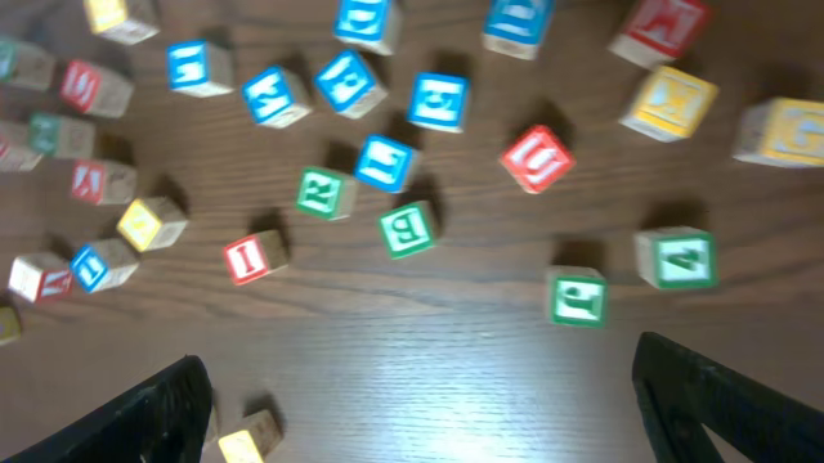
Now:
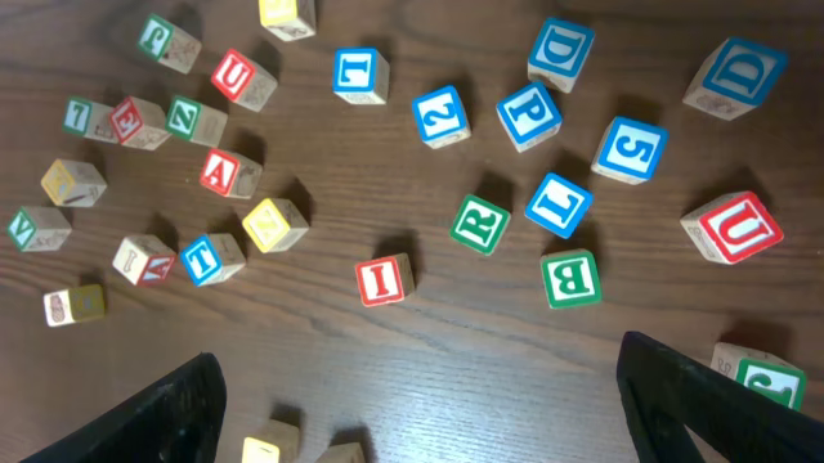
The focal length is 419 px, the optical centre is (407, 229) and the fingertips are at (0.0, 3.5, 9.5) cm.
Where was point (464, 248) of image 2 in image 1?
[313, 217]
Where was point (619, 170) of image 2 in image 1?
[431, 122]
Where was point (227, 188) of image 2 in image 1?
[98, 196]
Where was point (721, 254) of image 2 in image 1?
[527, 185]
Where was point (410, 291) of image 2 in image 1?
[280, 264]
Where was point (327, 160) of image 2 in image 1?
[192, 153]
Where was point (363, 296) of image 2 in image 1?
[234, 276]
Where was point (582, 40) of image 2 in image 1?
[383, 3]
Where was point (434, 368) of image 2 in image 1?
[318, 331]
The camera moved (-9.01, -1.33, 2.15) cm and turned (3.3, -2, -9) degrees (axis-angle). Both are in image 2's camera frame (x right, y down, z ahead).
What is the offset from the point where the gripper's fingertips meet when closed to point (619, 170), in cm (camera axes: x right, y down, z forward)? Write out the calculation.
Match in image 1: (431, 122)
Lens distortion: small
Corrected for the turn = (431, 122) rotated by (-3.3, 2, 9) degrees = (460, 153)
Parallax in x = 460 − 619 = -159 px
Pixels from centre = 460 − 407 = 53 px
Depth = (focal length × move right − pixels from centre × move ahead) ÷ parallax = (419 × (-9.01) − 53 × 2.15) ÷ (-159) = (-3775.19 − 113.95) ÷ (-159) = -3889.14 ÷ (-159) = 24.5 cm
Right of the camera = (x − centre x) × depth ÷ focal length = (619 − 407) × 24.5 ÷ 419 = 12.4 cm
Down from the camera = (y − centre y) × depth ÷ focal length = (170 − 229) × 24.5 ÷ 419 = -3.4 cm
Offset = (right, down, depth) − fingertips = (12.4, -3.4, 24.5) − (0.0, 3.5, 9.5) = (12.4, -6.9, 15.0) cm
Between the fingers? no
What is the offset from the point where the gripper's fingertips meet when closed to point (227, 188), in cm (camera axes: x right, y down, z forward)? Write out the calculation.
Match in image 1: (98, 196)
Lens distortion: small
Corrected for the turn = (98, 196) rotated by (-3.3, 2, 9) degrees = (128, 175)
Parallax in x = 128 − 227 = -99 px
Pixels from centre = 128 − 407 = -279 px
Depth = (focal length × move right − pixels from centre × move ahead) ÷ parallax = (419 × (-9.01) − (-279) × 2.15) ÷ (-99) = (-3775.19 − (-599.85)) ÷ (-99) = -3175.34 ÷ (-99) = 32.1 cm
Right of the camera = (x − centre x) × depth ÷ focal length = (227 − 407) × 32.1 ÷ 419 = -13.8 cm
Down from the camera = (y − centre y) × depth ÷ focal length = (188 − 229) × 32.1 ÷ 419 = -3.1 cm
Offset = (right, down, depth) − fingertips = (-13.8, -3.1, 32.1) − (0.0, 3.5, 9.5) = (-13.8, -6.6, 22.6) cm
Between the fingers? no
